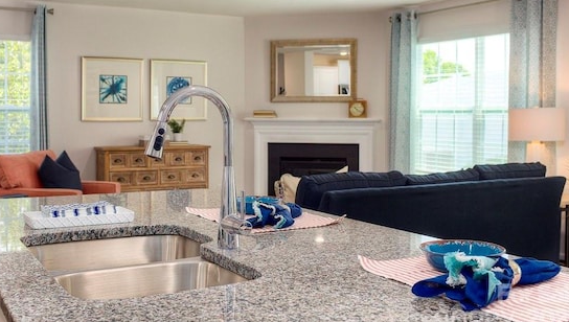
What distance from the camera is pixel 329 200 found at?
12.8 ft

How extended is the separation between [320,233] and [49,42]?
5.82m

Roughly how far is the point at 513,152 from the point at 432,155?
1.25 metres

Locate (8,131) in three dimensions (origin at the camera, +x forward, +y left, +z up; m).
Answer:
(7.00, 2.85, 0.31)

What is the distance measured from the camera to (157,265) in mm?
1817

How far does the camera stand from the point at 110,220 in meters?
2.26

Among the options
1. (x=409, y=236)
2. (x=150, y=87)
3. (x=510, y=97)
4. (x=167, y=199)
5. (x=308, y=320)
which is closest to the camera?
(x=308, y=320)

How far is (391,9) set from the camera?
7.79m

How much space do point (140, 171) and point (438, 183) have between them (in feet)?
11.9

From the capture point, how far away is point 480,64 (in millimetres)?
6971

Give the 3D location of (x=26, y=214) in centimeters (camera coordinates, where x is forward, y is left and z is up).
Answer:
(222, 84, -18)

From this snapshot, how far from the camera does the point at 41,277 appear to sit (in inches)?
59.9

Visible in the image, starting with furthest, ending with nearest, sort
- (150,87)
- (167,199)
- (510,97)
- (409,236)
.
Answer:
1. (150,87)
2. (510,97)
3. (167,199)
4. (409,236)

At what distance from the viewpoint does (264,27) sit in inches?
322

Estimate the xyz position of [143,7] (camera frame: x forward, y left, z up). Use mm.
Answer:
(7481, 1552, 1690)

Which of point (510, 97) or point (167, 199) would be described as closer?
point (167, 199)

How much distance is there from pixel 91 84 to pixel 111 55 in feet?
1.25

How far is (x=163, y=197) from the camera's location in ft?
9.49

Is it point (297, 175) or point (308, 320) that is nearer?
point (308, 320)

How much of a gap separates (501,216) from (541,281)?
134 inches

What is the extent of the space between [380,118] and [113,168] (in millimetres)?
3090

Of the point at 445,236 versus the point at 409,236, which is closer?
the point at 409,236

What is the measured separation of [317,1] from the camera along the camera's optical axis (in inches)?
281
